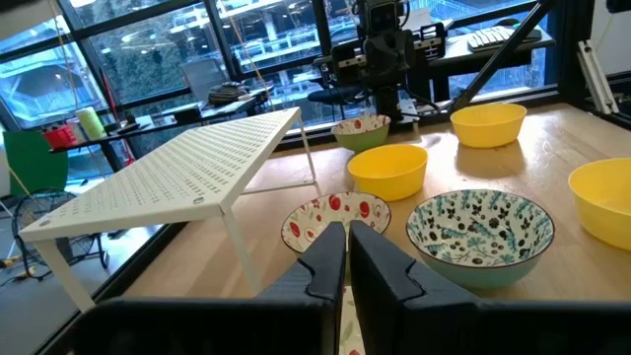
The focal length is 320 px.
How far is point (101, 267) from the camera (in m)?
2.067
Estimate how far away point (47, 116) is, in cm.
355.5
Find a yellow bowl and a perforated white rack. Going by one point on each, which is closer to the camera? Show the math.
Yellow bowl: pixel (386, 169), depth ≈ 53.3 cm
Perforated white rack: pixel (182, 185), depth ≈ 31.1 cm
Comparison: 31.1 < 53.3
Closer: perforated white rack
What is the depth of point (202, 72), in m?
3.163
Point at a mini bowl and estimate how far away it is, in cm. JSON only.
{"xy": [480, 231], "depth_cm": 32.8}
